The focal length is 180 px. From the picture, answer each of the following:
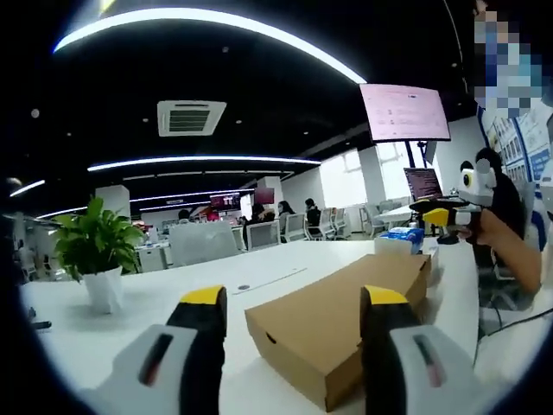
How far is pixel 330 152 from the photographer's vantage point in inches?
207.19

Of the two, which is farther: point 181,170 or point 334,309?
point 181,170

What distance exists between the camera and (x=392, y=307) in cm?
7.5

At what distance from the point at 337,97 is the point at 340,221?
3044 mm

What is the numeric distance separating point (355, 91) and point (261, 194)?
2.817 meters

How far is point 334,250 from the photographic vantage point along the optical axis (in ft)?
2.854

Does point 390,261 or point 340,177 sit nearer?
point 390,261

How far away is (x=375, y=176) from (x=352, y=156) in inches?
39.33

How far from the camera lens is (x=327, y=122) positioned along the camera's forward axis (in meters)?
3.471

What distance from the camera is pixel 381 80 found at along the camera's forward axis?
2.025 m

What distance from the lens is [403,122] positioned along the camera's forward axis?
31.70 inches

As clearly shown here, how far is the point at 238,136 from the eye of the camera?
3.343 m

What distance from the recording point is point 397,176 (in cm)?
422.9

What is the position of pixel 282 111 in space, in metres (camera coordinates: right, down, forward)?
(-0.114, -1.716, 2.859)

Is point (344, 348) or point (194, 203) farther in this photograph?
point (194, 203)

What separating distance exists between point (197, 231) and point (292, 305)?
42.61 inches

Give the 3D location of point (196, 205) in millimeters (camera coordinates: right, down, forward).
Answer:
(-2776, -144, 4939)

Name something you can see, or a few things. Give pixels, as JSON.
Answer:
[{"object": "white table", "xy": [130, 303]}]
